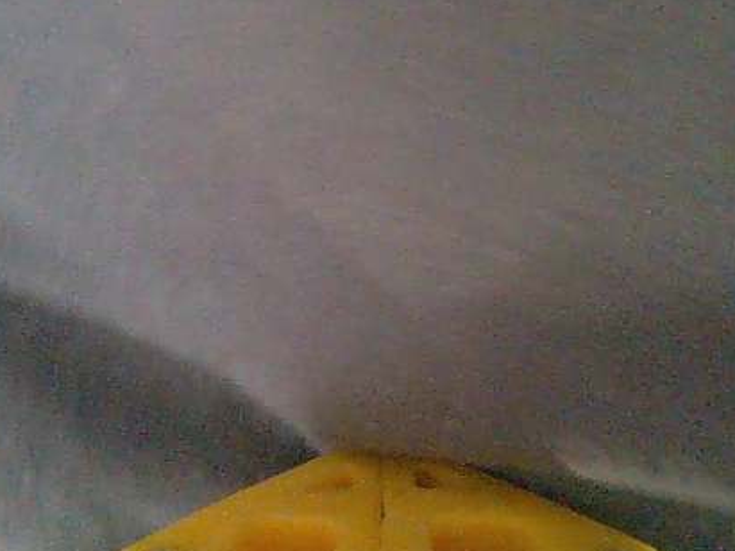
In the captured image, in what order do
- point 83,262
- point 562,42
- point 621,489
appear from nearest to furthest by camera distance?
1. point 562,42
2. point 621,489
3. point 83,262

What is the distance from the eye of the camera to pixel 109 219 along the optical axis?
3.74 inches

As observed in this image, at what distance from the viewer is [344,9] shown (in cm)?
6.6

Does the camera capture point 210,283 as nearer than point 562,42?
No

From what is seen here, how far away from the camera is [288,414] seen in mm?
97

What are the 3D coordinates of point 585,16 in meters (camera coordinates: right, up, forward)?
(0.019, 0.022, 0.058)

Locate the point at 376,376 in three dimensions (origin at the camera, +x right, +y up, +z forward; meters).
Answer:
(0.001, -0.012, 0.087)

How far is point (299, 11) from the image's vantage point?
0.224 ft

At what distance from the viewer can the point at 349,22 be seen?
2.63 inches

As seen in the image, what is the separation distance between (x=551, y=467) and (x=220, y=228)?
0.161ft

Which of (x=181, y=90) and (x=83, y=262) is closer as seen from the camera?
(x=181, y=90)

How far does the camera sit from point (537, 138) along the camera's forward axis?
0.07 meters

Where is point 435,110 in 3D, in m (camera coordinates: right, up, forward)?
(0.007, 0.016, 0.068)

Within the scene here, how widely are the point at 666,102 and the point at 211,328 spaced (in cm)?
6.4

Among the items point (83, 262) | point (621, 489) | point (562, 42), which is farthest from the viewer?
point (83, 262)

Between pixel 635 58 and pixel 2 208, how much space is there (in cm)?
9.0

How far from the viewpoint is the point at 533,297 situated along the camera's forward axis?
0.243 ft

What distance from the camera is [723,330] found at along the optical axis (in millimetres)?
67

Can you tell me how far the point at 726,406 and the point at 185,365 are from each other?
0.07m

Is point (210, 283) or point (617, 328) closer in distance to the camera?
point (617, 328)

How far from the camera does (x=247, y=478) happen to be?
0.350ft
